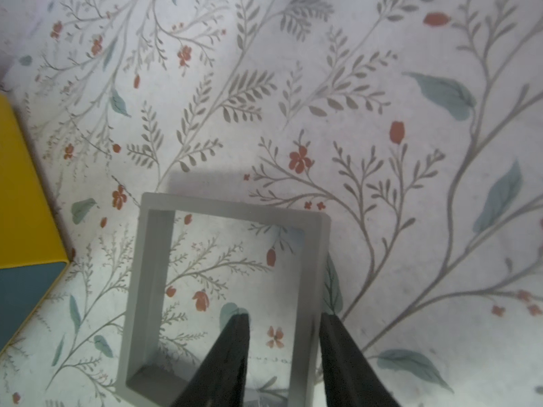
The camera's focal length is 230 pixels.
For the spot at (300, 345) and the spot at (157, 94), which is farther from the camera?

The spot at (157, 94)

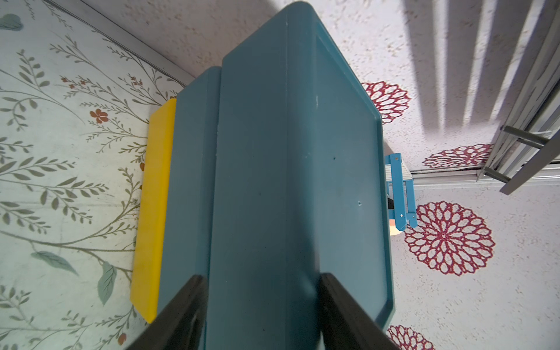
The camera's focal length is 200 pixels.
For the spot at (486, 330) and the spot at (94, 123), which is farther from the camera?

The spot at (486, 330)

